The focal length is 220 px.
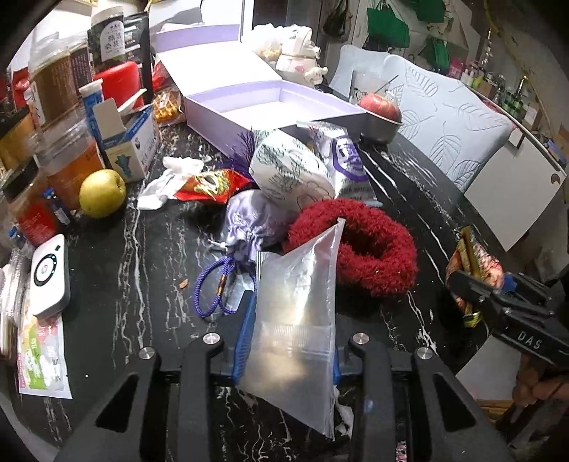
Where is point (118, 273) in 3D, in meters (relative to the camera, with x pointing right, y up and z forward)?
(-0.151, -0.030, 0.156)

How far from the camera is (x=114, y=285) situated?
0.486ft

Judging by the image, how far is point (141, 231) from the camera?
0.18 m

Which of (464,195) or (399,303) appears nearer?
(399,303)

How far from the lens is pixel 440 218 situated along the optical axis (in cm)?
24.2

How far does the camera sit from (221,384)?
0.213 ft

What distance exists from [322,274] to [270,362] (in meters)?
0.05

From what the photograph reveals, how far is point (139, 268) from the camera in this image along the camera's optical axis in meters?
0.16

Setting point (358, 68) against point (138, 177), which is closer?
point (138, 177)

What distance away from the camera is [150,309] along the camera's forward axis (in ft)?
0.47

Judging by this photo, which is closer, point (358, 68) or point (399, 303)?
point (399, 303)

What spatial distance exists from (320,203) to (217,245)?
0.309 ft

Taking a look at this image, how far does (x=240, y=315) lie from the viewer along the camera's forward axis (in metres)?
0.10

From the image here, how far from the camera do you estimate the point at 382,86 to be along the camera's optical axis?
1.112 ft

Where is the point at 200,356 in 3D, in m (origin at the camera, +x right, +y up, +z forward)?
(-0.030, -0.042, 0.067)

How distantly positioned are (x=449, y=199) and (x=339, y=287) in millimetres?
267

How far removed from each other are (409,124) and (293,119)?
0.37 m

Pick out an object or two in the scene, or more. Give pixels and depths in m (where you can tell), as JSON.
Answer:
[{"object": "black marble tabletop", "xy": [117, 270], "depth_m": 0.157}, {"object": "fuzzy red ring", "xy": [373, 249]}, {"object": "clear plastic pouch", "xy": [297, 320]}, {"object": "lilac drawstring bag", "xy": [254, 222], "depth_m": 0.166}, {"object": "open lilac gift box", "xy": [270, 107], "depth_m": 0.393}]
